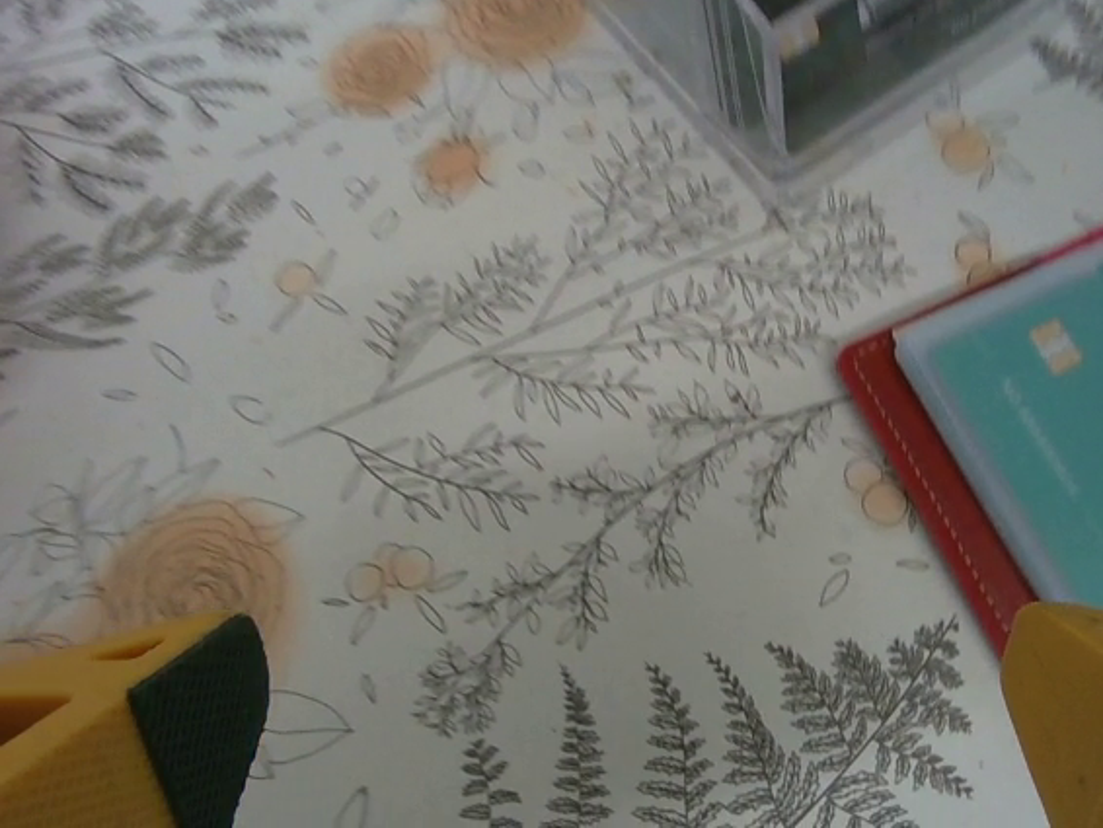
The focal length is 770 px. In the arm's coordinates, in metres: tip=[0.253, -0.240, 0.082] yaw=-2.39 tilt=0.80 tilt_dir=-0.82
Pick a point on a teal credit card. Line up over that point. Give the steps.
Teal credit card: at (1094, 417)
Going straight down, the gripper lands at: (632, 647)
Error right in the picture ~ 0.101 m
Error up in the picture ~ 0.045 m
Picture right, in the arm's axes = (cos(yaw), sin(yaw)) = (cos(-2.39), sin(-2.39)) = (-0.731, -0.683)
Picture up, in the arm's axes = (-sin(yaw), cos(yaw)) = (0.683, -0.731)
Move = error right * picture right + error up * picture up = 0.101 * (-0.731, -0.683) + 0.045 * (0.683, -0.731) = (-0.043, -0.102) m
New position = tip + move = (0.253, -0.240) + (-0.043, -0.102) = (0.210, -0.342) m
Length of the move = sqrt((-0.043)**2 + (-0.102)**2) = 0.111 m
Already lined up (within 0.02 m)? 0.111 >= 0.02, so no
